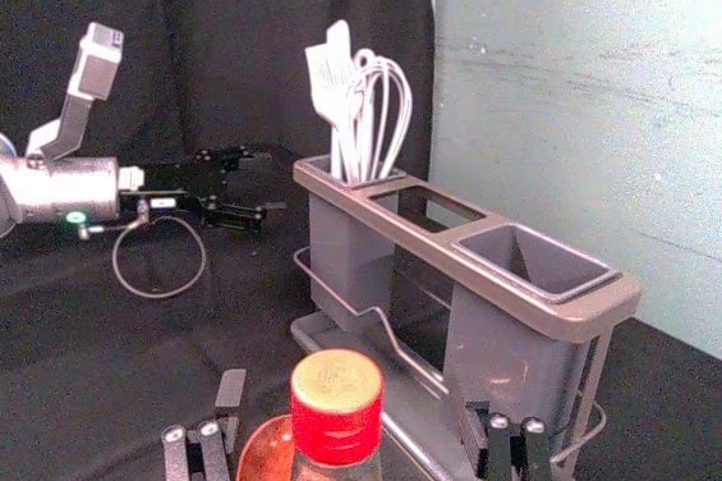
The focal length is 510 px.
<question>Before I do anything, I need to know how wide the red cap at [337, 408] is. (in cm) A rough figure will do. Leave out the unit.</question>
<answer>3</answer>
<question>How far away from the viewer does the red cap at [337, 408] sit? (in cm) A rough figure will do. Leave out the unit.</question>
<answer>15</answer>
